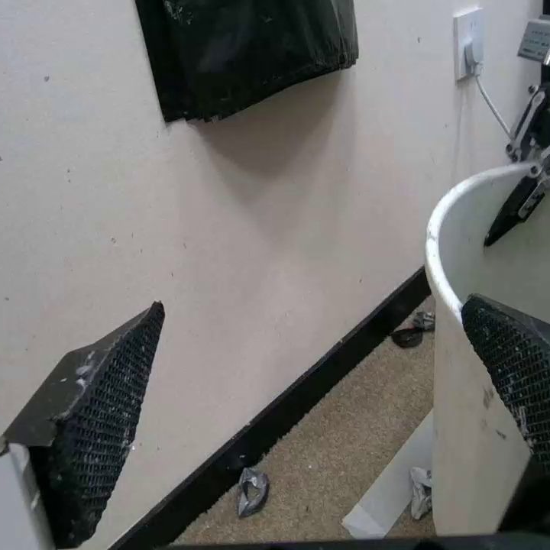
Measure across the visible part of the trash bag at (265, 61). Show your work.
Actual size: about 26.4 cm
Opposite edges: (150, 61), (354, 61)
Size in pixels = 354 - 150 = 204 px
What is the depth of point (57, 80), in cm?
36.8
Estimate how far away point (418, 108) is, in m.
0.690
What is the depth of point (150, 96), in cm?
42.2
